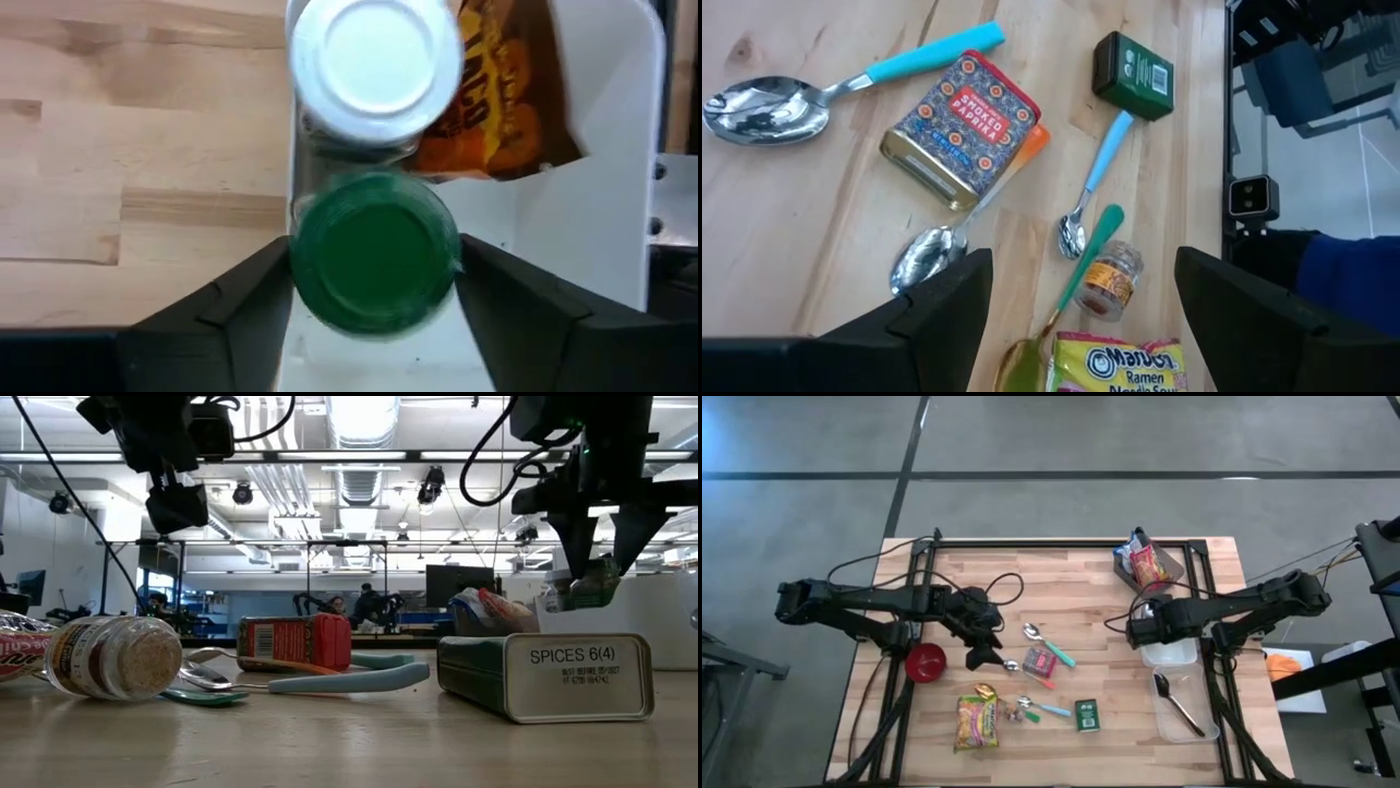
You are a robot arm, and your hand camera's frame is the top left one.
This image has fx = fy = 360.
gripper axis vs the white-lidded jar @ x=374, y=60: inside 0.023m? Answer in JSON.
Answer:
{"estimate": false}
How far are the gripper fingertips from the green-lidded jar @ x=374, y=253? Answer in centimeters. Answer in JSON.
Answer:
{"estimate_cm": 2}
